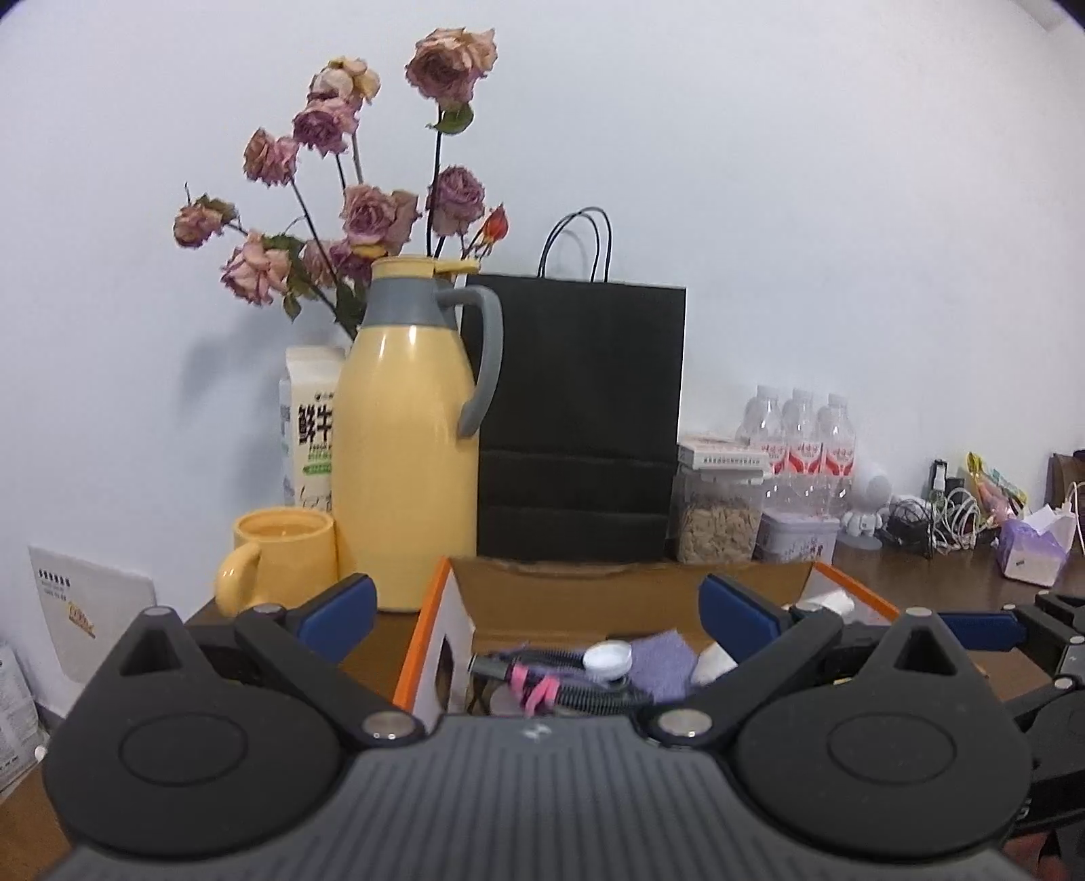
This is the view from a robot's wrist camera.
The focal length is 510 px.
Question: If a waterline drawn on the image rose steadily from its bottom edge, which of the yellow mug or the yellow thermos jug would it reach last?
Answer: the yellow thermos jug

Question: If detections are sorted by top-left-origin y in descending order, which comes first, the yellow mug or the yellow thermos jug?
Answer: the yellow mug

